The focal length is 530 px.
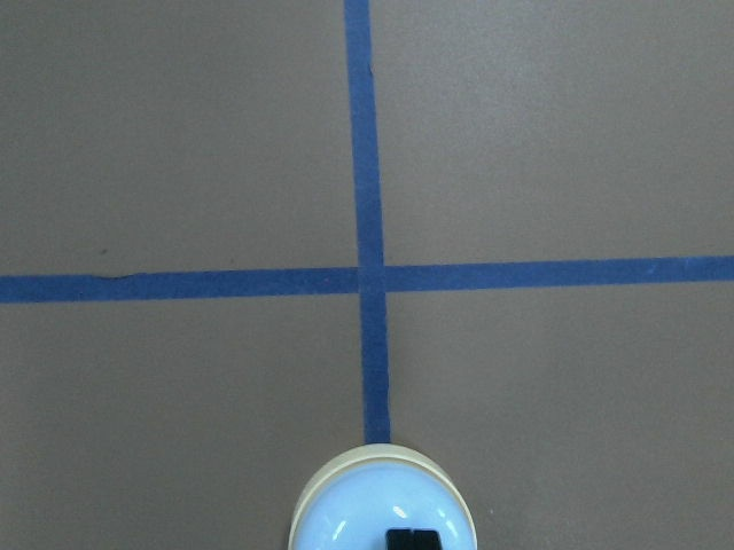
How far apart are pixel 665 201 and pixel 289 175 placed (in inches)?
5.78

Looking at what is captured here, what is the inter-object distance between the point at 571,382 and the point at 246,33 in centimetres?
18.1

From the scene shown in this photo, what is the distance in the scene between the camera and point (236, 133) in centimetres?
19.9

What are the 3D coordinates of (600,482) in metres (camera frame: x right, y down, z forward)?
(0.086, 0.078, 0.196)

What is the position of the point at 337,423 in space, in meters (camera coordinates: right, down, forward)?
(-0.011, 0.055, 0.192)

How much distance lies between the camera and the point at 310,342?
0.194 m

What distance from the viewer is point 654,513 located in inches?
7.72

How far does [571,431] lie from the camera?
0.197 m

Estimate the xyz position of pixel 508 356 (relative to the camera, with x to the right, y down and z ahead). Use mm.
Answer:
(53, 31, 198)

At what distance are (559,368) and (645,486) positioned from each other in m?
0.054

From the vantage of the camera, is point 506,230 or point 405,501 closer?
point 405,501

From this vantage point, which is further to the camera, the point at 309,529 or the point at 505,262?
the point at 505,262

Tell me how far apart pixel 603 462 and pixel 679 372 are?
4.5cm

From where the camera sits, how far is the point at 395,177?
201 millimetres

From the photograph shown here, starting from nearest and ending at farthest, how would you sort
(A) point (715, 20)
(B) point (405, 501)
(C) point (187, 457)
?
(B) point (405, 501) < (C) point (187, 457) < (A) point (715, 20)

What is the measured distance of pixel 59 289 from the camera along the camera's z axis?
19.0 centimetres

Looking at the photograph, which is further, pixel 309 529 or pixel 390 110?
pixel 390 110

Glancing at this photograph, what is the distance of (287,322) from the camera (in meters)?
0.194

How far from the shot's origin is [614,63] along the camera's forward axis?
211mm

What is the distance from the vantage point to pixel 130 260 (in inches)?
7.59

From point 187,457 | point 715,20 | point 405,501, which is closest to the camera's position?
point 405,501

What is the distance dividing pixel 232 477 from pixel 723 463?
7.22 inches

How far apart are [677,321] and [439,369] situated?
0.310 ft
